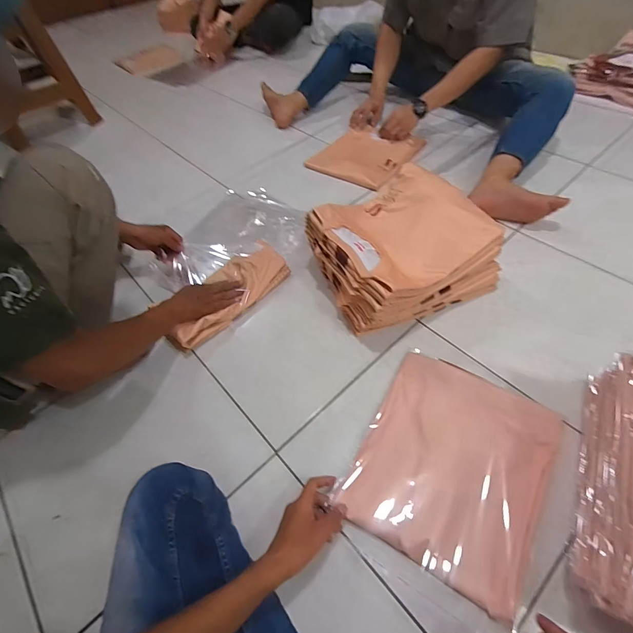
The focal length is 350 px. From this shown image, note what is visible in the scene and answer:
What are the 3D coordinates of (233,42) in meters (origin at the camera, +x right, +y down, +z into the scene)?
(-0.437, -1.438, 1.859)

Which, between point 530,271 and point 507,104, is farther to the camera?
point 507,104

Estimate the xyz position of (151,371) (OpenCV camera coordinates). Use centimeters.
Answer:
(-35.0, 11.6, 75.2)

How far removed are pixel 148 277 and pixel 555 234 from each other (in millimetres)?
1065

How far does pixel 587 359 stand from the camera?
0.668 m

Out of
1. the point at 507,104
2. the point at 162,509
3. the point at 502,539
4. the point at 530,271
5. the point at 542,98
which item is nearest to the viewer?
the point at 162,509

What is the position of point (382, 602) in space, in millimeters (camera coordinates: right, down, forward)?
(93, 401, 496)

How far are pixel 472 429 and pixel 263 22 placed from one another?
7.193 ft

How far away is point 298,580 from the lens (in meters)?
0.512

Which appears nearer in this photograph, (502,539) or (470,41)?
(502,539)

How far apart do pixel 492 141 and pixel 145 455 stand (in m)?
1.320

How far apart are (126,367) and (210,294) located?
230mm

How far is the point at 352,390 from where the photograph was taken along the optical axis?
69.5 centimetres

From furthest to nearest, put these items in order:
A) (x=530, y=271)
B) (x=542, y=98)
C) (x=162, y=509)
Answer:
(x=542, y=98)
(x=530, y=271)
(x=162, y=509)

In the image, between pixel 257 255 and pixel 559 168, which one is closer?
pixel 257 255

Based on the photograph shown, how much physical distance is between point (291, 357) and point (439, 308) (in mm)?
341

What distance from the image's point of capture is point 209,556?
17.93 inches

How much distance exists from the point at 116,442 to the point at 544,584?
0.736 meters

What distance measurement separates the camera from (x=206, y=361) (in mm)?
754

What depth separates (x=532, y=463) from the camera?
57.0cm

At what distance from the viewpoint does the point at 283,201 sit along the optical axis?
1146 mm

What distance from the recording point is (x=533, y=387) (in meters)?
0.678

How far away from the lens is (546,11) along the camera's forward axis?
5.185 feet
